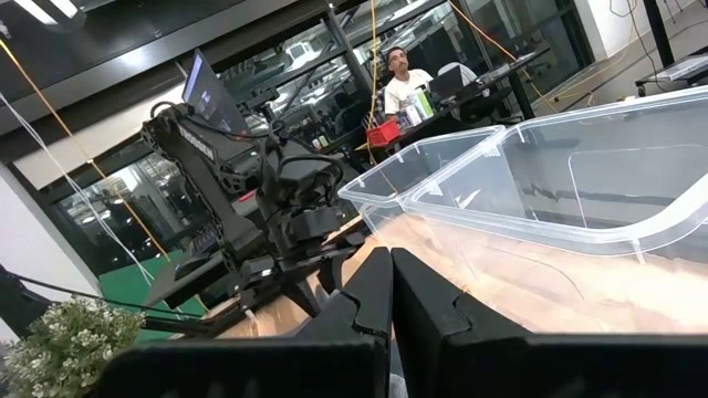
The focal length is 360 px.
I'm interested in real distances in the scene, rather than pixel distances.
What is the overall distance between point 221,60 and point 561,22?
3.799 metres

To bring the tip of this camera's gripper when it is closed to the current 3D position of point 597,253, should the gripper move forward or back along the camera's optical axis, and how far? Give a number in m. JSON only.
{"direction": "forward", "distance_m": 0.069}

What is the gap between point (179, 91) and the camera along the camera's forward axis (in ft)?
11.059

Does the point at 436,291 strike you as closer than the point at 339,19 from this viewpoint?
Yes

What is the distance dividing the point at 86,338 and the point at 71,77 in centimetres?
343.5

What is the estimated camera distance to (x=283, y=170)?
447 mm

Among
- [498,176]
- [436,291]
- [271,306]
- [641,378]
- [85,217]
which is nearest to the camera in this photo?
[641,378]

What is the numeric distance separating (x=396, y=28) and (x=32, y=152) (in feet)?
11.737

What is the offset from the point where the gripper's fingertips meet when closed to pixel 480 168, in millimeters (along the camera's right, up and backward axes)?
(126, 55, -300)

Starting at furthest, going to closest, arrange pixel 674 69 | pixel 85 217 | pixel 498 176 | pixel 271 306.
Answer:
pixel 85 217 > pixel 674 69 > pixel 271 306 > pixel 498 176

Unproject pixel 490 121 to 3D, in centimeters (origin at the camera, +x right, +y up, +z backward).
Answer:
(128.9, 78.7, -355.2)

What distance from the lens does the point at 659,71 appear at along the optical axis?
2.931 meters

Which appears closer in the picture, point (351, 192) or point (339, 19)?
point (351, 192)

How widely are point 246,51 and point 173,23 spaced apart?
656mm

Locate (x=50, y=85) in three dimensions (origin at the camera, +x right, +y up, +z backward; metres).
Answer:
(-2.592, 0.956, -2.953)

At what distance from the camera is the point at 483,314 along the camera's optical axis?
0.065 metres

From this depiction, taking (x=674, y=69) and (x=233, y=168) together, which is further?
(x=674, y=69)

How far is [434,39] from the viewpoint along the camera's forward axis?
3850mm

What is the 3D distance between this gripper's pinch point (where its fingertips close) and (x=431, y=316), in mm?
43

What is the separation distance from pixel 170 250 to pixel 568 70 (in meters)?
4.840

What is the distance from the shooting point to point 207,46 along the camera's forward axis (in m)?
3.384

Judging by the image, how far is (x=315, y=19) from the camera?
364.0cm

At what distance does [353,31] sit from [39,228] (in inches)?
135.40

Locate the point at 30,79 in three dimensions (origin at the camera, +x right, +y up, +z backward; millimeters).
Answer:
(-2705, 991, -2899)

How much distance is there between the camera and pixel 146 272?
3.477m

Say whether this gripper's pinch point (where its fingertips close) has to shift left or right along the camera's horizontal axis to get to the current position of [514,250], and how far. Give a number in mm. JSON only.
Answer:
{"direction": "right", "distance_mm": 108}

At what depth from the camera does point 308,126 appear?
12.072ft
